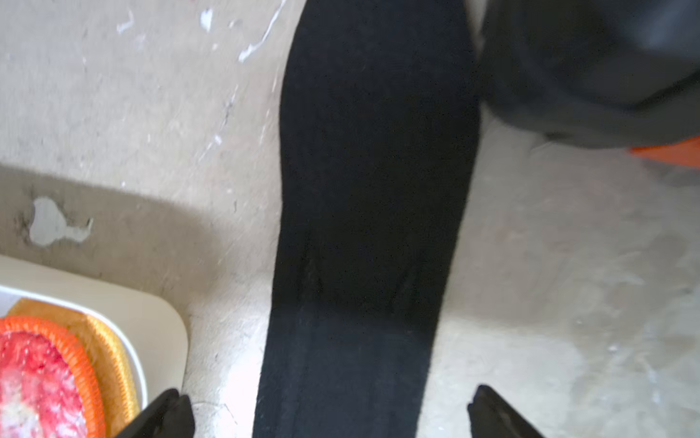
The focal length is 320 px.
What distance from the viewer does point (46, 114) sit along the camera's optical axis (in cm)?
13.4

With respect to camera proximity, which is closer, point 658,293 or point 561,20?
point 561,20

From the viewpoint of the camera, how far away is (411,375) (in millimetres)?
139

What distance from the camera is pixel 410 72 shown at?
13.0cm

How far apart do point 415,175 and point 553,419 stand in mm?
112

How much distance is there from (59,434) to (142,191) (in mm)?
96

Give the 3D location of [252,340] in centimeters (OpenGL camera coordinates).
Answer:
(-4.3, -5.0, -14.0)

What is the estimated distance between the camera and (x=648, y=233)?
0.140 m

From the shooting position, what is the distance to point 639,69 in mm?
74

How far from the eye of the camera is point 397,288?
0.443 ft

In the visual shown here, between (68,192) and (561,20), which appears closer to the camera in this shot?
(561,20)

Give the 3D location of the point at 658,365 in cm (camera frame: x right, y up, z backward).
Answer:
(12.6, -5.6, -14.2)

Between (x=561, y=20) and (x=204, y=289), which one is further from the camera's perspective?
(x=204, y=289)

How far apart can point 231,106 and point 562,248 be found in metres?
0.148

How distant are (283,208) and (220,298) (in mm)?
47

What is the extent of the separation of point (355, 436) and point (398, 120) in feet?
0.414

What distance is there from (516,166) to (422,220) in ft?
0.146

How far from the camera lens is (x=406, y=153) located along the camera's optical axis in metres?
0.131

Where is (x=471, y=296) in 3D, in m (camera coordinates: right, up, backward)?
(0.050, -0.030, -0.139)

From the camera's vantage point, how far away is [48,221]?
136 millimetres

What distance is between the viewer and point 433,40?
0.130 m
